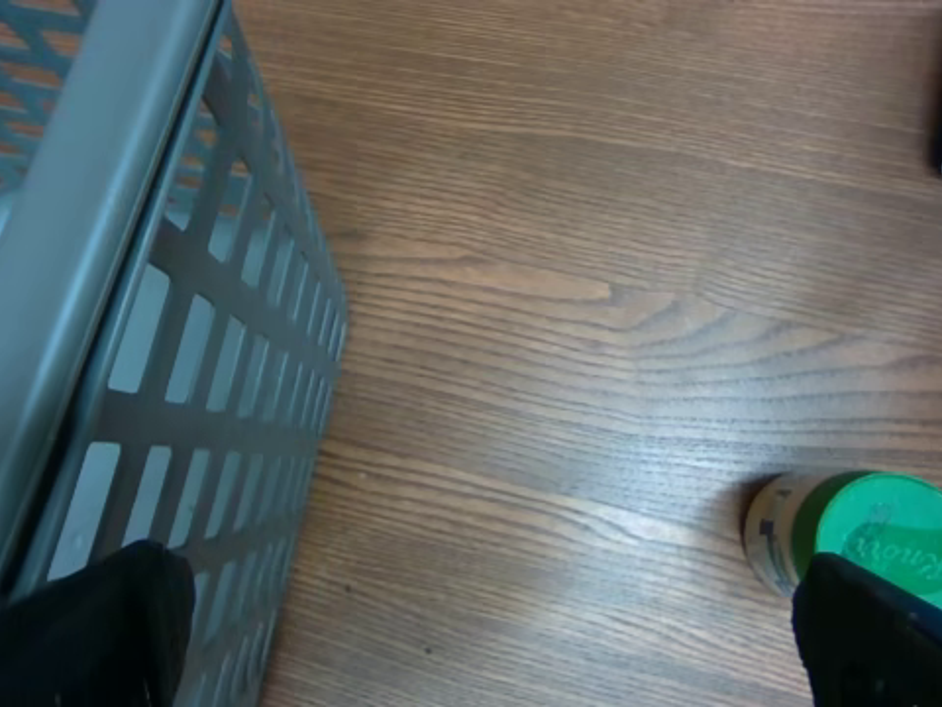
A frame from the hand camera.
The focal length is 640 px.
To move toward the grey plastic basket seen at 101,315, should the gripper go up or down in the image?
up
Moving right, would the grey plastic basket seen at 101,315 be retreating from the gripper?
No.
